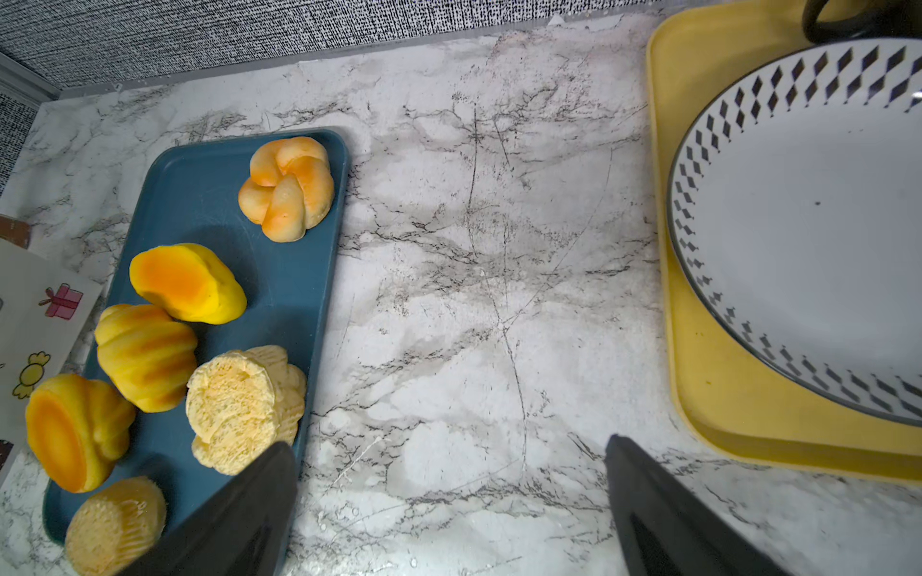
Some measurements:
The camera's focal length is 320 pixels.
the patterned plate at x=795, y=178 less than 0.2 meters from the end effector fingertips
Yes or no? -> No.
Give the horizontal offset in the image from the fingertips to the yellow tray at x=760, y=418. Use m. -> 0.186 to the right
How far away along the pointing direction is the yellow tray from the gripper fingertips, in m? -> 0.078
